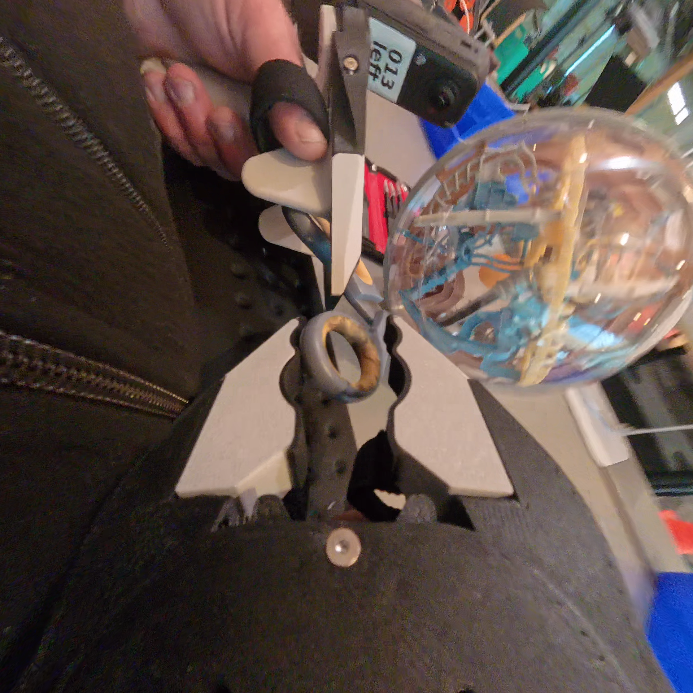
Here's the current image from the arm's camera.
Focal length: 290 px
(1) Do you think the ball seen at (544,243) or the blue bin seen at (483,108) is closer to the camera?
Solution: The ball sits closer.
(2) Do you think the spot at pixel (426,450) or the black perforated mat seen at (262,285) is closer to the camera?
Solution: The spot at pixel (426,450) sits closer.
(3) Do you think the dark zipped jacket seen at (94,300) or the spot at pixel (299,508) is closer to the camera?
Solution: The dark zipped jacket seen at (94,300) sits closer.
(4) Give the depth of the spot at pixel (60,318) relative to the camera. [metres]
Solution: I'd say 0.058 metres.
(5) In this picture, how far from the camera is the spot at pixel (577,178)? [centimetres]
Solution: Looks like 12.5 centimetres.
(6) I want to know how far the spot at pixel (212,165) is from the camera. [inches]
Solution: The camera is 7.2 inches from the spot at pixel (212,165).
